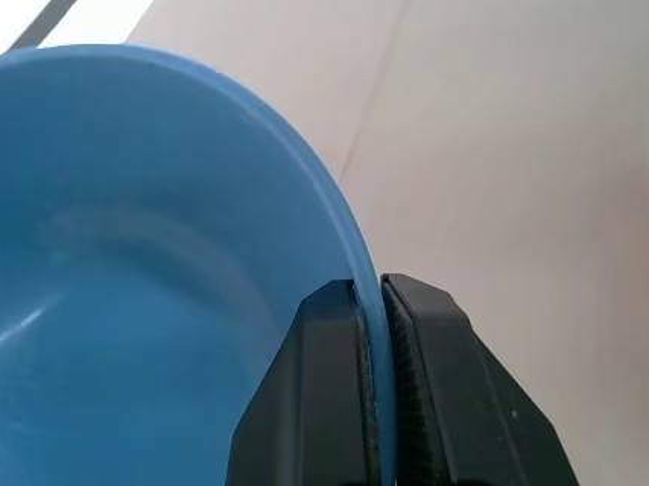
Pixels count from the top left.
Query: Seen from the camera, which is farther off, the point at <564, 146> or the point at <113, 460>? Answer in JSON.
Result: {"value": "point at <564, 146>"}
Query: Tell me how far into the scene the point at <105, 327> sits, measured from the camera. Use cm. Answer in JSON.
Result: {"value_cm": 13.6}
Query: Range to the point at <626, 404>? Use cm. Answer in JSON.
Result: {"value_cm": 20.5}
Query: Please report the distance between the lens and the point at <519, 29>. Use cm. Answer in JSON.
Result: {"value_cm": 34.7}
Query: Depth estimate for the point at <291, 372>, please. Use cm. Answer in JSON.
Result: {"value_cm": 6.9}
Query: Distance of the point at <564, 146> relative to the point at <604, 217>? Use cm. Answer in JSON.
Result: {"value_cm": 4.7}
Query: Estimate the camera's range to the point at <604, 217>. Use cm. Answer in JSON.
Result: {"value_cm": 25.0}
